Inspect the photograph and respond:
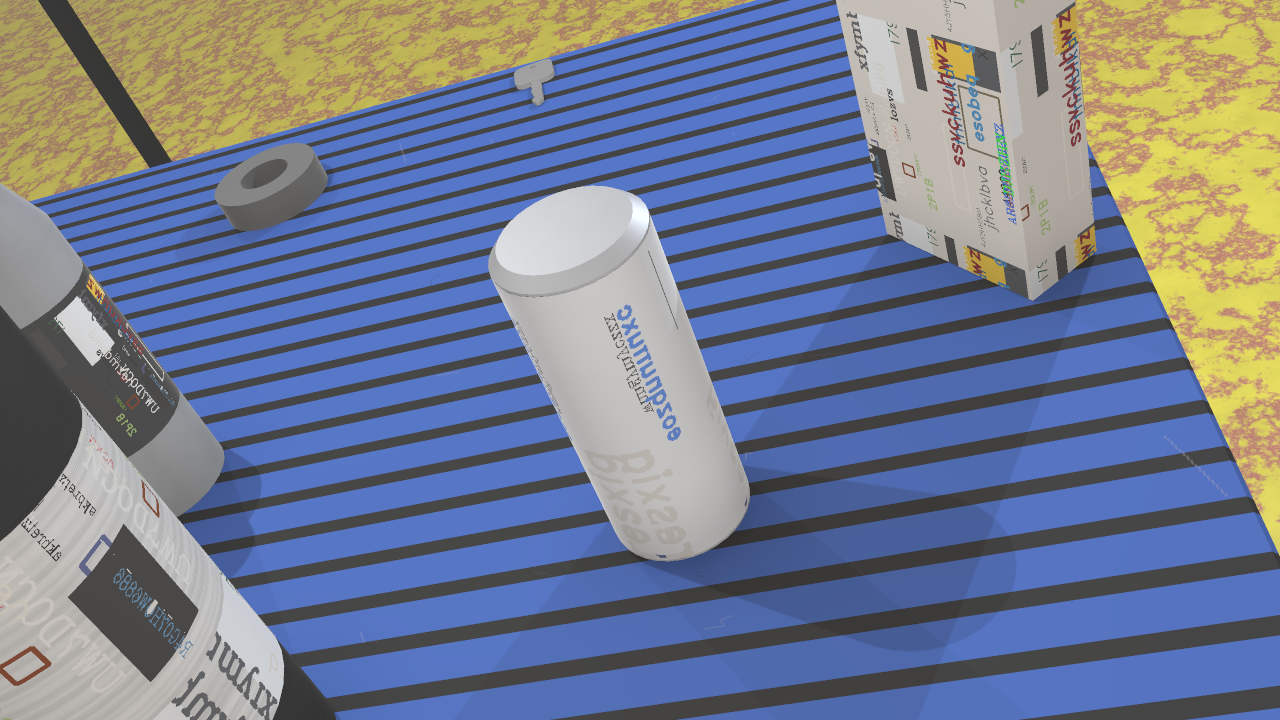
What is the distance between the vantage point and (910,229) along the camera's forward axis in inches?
20.60

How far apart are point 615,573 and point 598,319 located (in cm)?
12.1

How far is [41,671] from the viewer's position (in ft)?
1.05

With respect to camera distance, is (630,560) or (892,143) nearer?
(630,560)

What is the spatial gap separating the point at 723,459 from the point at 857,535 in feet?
0.18

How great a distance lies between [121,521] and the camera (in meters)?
0.33

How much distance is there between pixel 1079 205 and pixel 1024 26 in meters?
0.09

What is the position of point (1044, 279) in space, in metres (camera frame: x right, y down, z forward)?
(0.161, -0.032, 0.478)

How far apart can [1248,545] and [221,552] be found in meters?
0.40

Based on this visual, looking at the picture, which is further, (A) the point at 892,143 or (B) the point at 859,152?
(B) the point at 859,152

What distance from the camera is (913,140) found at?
1.583 ft

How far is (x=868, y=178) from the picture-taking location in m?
0.58

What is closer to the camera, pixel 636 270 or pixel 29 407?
pixel 29 407

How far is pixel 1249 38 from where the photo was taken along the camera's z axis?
72.94 inches

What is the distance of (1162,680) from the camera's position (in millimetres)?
346

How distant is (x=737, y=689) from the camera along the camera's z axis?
38.8 centimetres

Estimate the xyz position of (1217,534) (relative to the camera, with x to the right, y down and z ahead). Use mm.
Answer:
(181, 55, 376)
